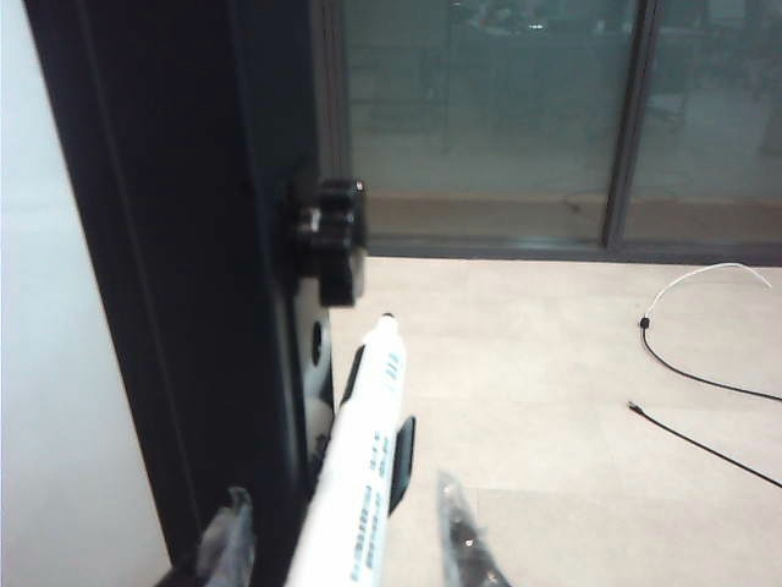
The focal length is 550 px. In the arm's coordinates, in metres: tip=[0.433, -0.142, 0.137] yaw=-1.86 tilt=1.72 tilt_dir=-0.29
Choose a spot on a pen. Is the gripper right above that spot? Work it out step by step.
Pen: at (359, 476)
Going straight down, the gripper lands at: (346, 512)
Gap right in the image ~ 0.002 m
Gap up in the image ~ 0.009 m
Image right, in the arm's axes = (cos(yaw), sin(yaw)) = (cos(-1.86), sin(-1.86)) = (-0.285, -0.958)
Image up, in the arm's axes = (-sin(yaw), cos(yaw)) = (0.958, -0.285)
Move = gap right * image right + gap up * image up = 0.002 * (-0.285, -0.958) + 0.009 * (0.958, -0.285) = (0.008, -0.004) m
Target = tip + move = (0.433, -0.142) + (0.008, -0.004) = (0.441, -0.146) m
Distance to move = sqrt(0.008**2 + (-0.004)**2) = 0.009 m
Lined up (within 0.02 m)? 0.009 < 0.02, so yes
